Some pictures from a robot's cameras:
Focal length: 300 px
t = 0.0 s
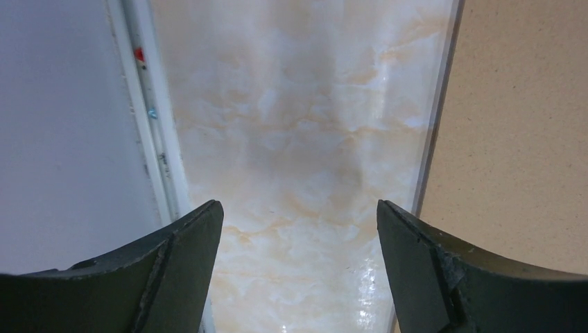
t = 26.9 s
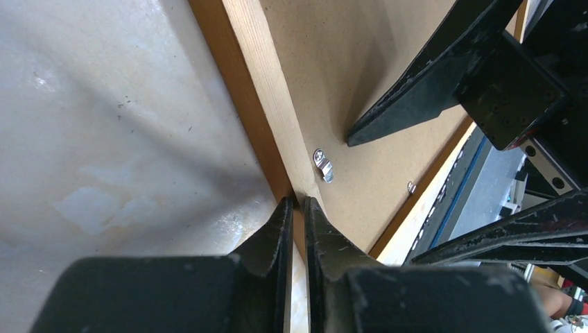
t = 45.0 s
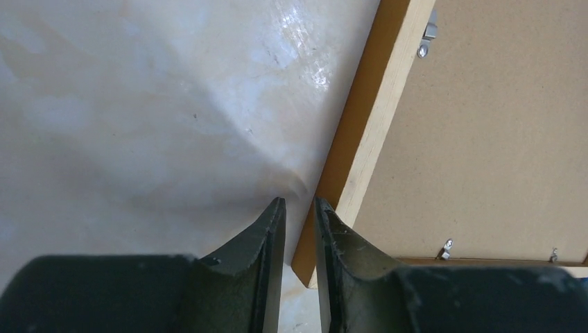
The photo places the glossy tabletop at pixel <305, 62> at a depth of 136 millimetres.
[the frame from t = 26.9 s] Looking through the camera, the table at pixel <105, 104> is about 93 millimetres away.
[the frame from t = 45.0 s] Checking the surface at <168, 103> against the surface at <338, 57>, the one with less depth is the surface at <168, 103>.
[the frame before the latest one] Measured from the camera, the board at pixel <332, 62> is 151 millimetres away.
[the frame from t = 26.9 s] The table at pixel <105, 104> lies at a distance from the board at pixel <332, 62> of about 103 millimetres.
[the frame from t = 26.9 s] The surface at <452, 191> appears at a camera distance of 422 millimetres.
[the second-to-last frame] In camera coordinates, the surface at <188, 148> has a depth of 117 millimetres.
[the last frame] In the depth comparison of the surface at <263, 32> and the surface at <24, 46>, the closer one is the surface at <24, 46>.
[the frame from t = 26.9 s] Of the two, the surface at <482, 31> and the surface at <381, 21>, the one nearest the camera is the surface at <482, 31>.
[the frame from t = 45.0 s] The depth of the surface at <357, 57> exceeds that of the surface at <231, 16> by 32 millimetres.
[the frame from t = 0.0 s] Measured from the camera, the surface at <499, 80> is 135 millimetres away.
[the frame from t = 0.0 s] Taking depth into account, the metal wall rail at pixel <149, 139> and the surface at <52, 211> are 63 millimetres apart.
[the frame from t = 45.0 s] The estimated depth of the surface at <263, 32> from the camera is 123 millimetres.
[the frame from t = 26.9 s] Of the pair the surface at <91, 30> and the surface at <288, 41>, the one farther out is the surface at <288, 41>.
